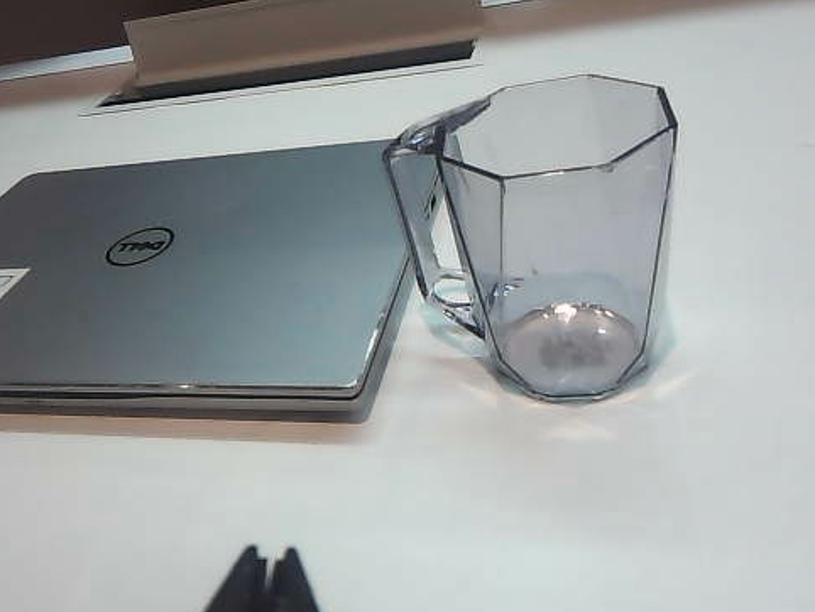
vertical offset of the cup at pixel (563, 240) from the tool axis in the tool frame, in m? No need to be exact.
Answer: down: 0.04
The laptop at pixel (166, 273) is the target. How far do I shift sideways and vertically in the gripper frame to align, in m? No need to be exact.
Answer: left: 0.09 / down: 0.13
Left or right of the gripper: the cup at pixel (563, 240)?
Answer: right
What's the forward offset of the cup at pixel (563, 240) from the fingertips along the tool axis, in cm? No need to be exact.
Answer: 16
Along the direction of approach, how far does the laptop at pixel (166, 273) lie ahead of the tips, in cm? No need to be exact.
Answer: 28
